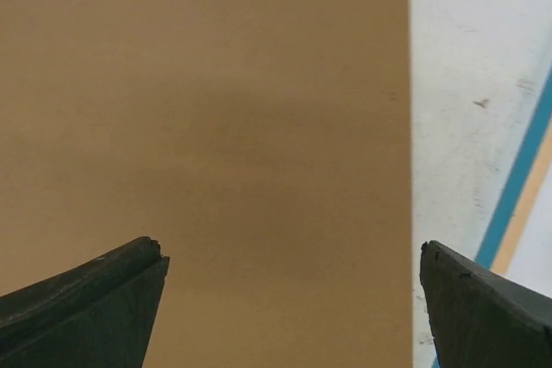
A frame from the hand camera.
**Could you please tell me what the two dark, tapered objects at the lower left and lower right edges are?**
They appear to be the fingers of the gripper carrying the camera.

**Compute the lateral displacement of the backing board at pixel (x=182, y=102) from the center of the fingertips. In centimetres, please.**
7.6cm left

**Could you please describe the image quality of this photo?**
Slightly soft and grainy

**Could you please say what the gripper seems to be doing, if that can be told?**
Unclear; open over a flat surface

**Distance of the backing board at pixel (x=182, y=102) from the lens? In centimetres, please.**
about 28.3cm

